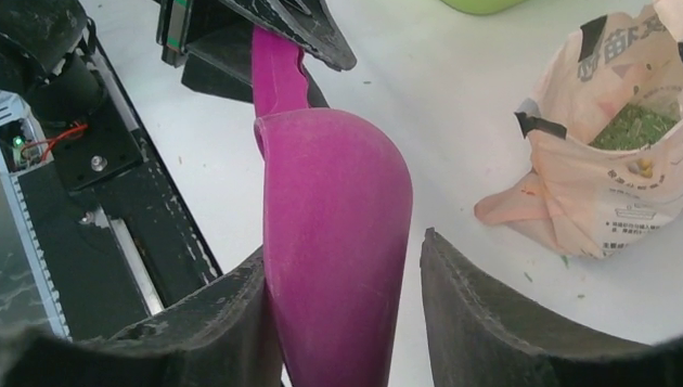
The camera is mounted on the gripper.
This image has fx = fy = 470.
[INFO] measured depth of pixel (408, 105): 48.3 cm
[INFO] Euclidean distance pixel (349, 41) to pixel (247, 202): 22.4 cm
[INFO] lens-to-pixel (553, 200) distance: 34.3 cm
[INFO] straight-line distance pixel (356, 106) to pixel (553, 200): 22.2 cm
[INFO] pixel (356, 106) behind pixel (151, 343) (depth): 41.6 cm
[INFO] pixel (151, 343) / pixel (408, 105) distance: 44.1 cm
